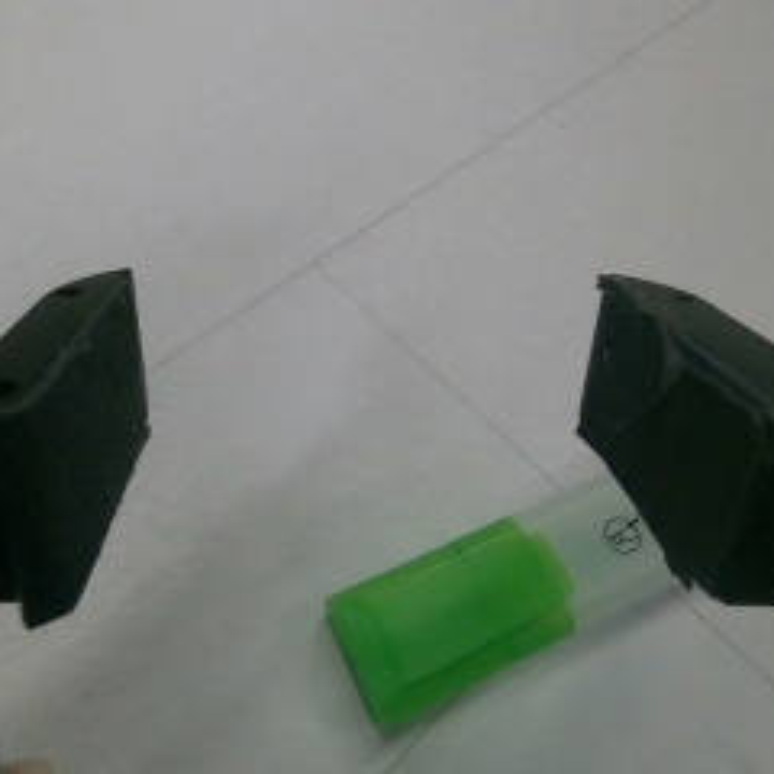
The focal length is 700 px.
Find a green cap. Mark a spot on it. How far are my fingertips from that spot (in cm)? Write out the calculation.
Where the fingertips would meet: pixel (350, 357), depth ~ 10.8 cm
Green cap: pixel (453, 614), depth ~ 12.7 cm
Ahead = object depth - fingertip depth = 12.7 - 10.8 = 1.9 cm
Right of the fingertips ~ 1.9 cm
Down from the fingertips ~ 4.6 cm
Total distance = sqrt(ahead**2 + right**2 + down**2) = sqrt(1.9**2 + 1.9**2 + 4.6**2) = 5.3 cm
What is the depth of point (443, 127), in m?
0.207
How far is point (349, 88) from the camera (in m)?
0.213
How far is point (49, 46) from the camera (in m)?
0.217
